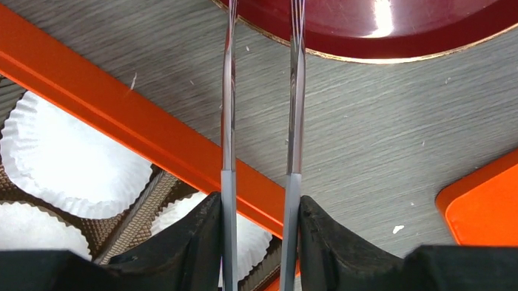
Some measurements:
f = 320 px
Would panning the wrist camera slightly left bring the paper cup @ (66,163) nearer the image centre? Yes
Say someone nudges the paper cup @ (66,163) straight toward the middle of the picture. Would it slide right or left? Right
